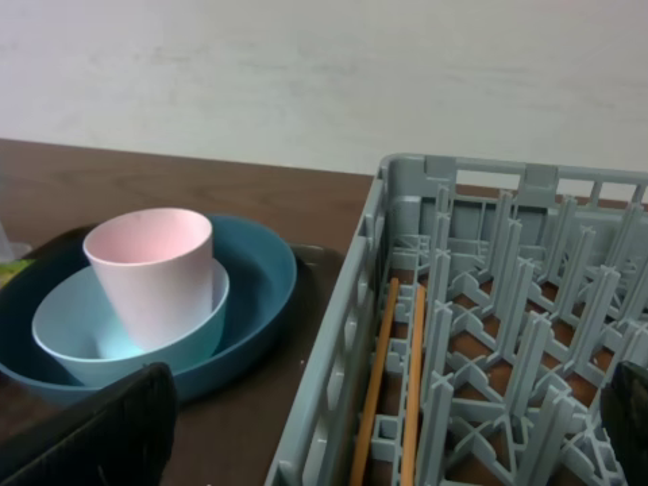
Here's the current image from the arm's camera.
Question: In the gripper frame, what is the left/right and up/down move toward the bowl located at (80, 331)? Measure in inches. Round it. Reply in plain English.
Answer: Move 8 inches left and 4 inches down.

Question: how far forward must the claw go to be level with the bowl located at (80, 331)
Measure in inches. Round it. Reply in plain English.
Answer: Roughly 7 inches.

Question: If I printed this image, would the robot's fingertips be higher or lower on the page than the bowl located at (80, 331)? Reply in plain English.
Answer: In the image, the robot's fingertips appear lower than the bowl located at (80, 331).

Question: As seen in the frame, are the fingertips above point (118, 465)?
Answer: Yes.

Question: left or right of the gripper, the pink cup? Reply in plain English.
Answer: My answer: left.

